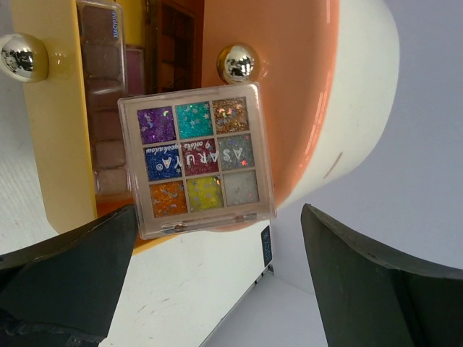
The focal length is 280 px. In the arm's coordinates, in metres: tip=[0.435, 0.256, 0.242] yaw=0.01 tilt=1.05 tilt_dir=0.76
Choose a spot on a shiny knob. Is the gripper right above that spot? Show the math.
Shiny knob: pixel (24, 57)
Going straight down, the gripper lands at: (219, 209)
Error right in the picture ≈ -0.056 m
Error up in the picture ≈ 0.075 m
Picture right, in the arm's axes = (cos(yaw), sin(yaw)) = (cos(0.01), sin(0.01)) = (1.000, 0.010)
Picture up, in the arm's axes = (-sin(yaw), cos(yaw)) = (-0.010, 1.000)
Move = error right × picture right + error up × picture up = -0.056 × (1.000, 0.010) + 0.075 × (-0.010, 1.000) = (-0.057, 0.074) m
New position = tip + move = (0.435, 0.256) + (-0.057, 0.074) = (0.378, 0.330) m
Distance to move = √((-0.057)² + 0.074²) = 0.093 m
Lined up (within 0.02 m)? 0.093 ≥ 0.02, so no
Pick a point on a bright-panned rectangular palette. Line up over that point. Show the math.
Bright-panned rectangular palette: pixel (197, 155)
Going straight down, the gripper lands at: (219, 209)
Error right in the picture ≈ -0.008 m
Error up in the picture ≈ 0.029 m
Picture right, in the arm's axes = (cos(yaw), sin(yaw)) = (cos(0.01), sin(0.01)) = (1.000, 0.010)
Picture up, in the arm's axes = (-sin(yaw), cos(yaw)) = (-0.010, 1.000)
Move = error right × picture right + error up × picture up = -0.008 × (1.000, 0.010) + 0.029 × (-0.010, 1.000) = (-0.008, 0.029) m
New position = tip + move = (0.435, 0.256) + (-0.008, 0.029) = (0.427, 0.285) m
Distance to move = √((-0.008)² + 0.029²) = 0.030 m
Already lined up (within 0.02 m)? 0.030 ≥ 0.02, so no
